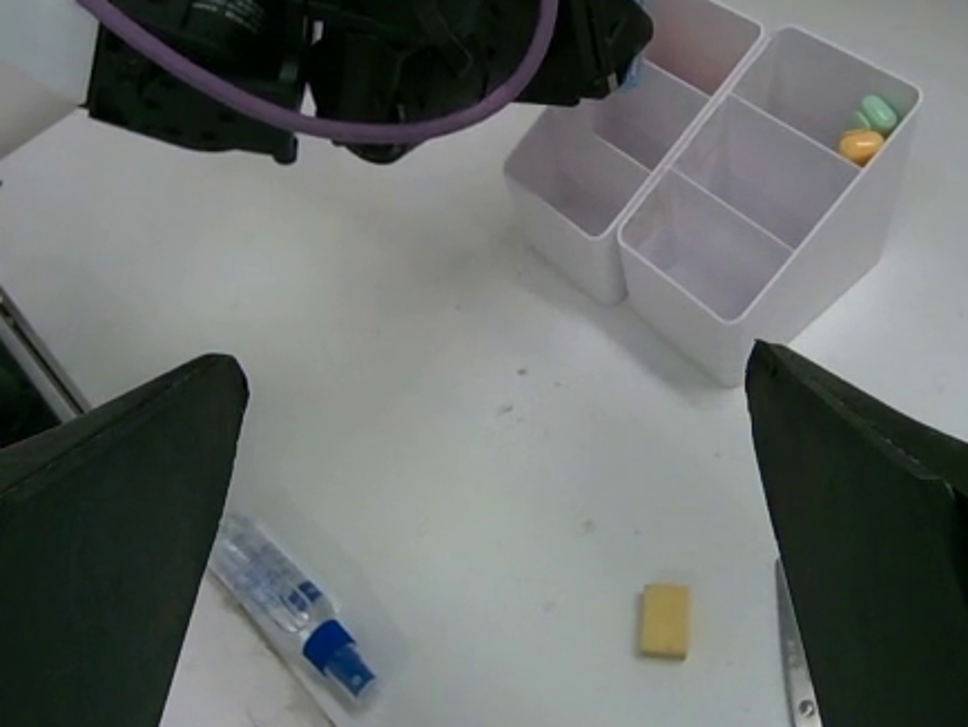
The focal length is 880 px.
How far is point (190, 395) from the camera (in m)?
0.13
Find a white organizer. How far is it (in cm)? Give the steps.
Location: (694, 192)
Edge pixels: (631, 301), (809, 34)
Apparent span = √((809 − 631)² + (301 − 34)²) = 321 px
Physical span ≈ 18.5 cm
Distance = focal length × physical span / apparent span = 880 × 18.5 / 321 = 50.7 cm
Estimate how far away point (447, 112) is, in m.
0.35
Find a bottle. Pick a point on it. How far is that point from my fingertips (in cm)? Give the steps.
Where the fingertips would meet: pixel (493, 368), depth ≈ 14.9 cm
Bottle: pixel (284, 603), depth ≈ 46.9 cm
Ahead = object depth − fingertip depth = 46.9 − 14.9 = 32.0 cm
Right of the fingertips ≈ -12.3 cm
Down from the fingertips ≈ 16.8 cm
Distance = √(ahead² + right² + down²) = √(32.0² + (-12.3)² + 16.8²) = 38.2 cm
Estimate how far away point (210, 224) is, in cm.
67.9
